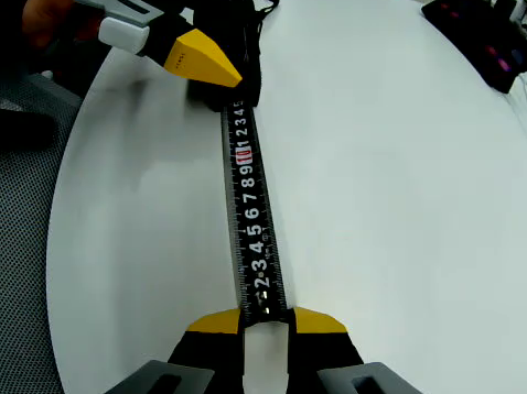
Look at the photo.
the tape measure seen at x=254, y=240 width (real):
2.4 cm.
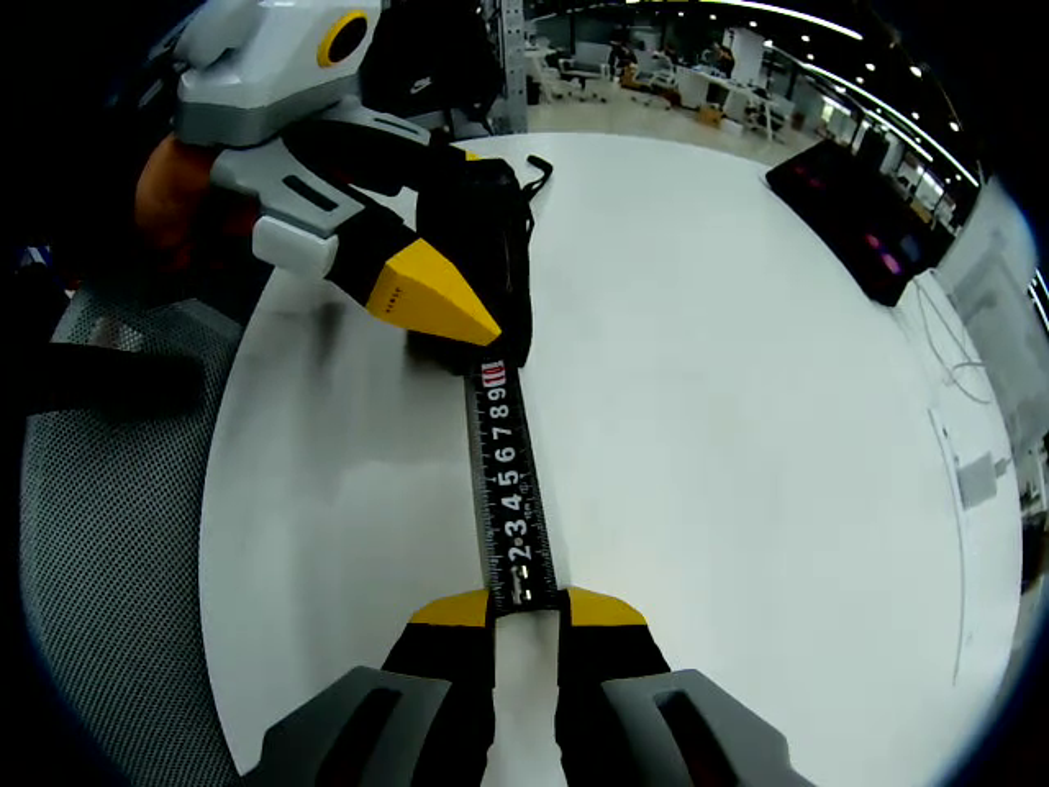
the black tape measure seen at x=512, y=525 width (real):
2.2 cm.
